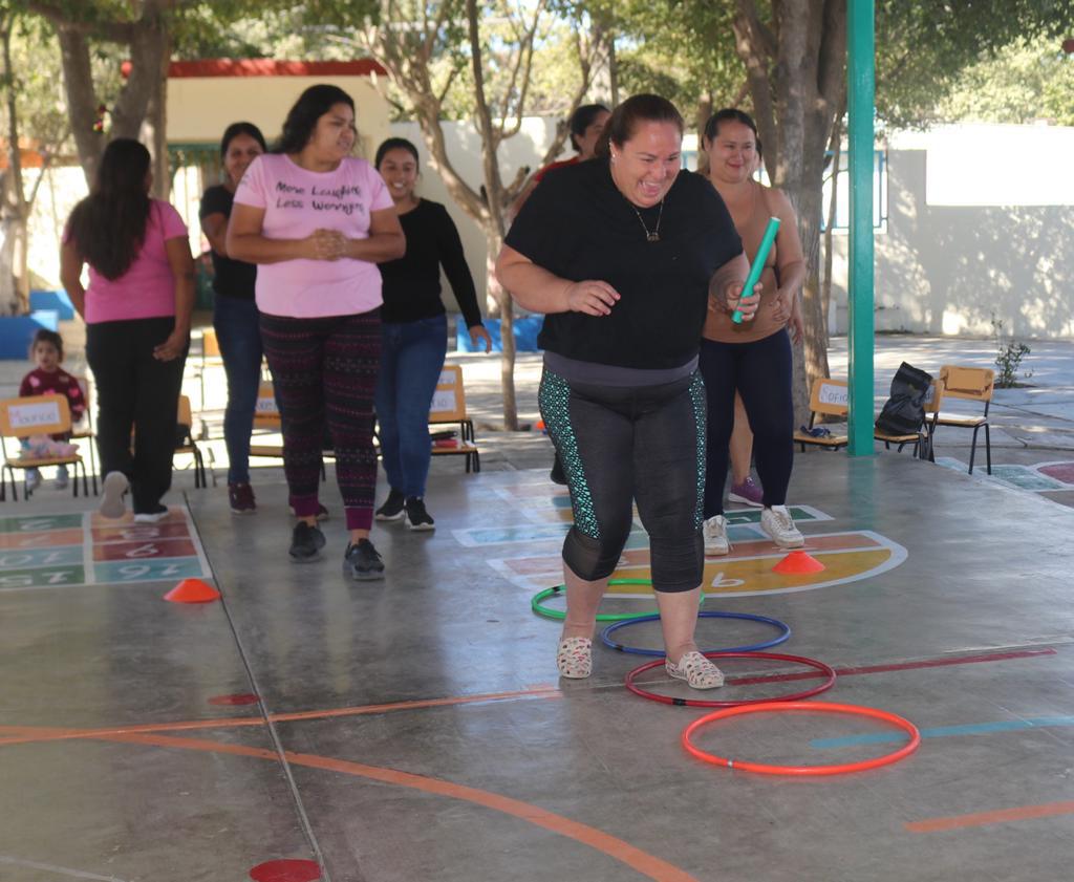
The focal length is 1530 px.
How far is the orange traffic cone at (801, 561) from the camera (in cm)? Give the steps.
Edge pixels: (773, 566), (824, 566)
Physical size ≈ 21.9 cm
Apparent size = 824 - 773 = 51 px
Distance = focal length × physical size / apparent size = 1530 × 21.9 / 51 = 657.0 cm
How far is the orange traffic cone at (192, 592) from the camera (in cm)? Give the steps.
Edge pixels: (164, 595), (220, 595)
Physical size ≈ 23.1 cm
Apparent size = 220 - 164 = 56 px
Distance = focal length × physical size / apparent size = 1530 × 23.1 / 56 = 631.1 cm
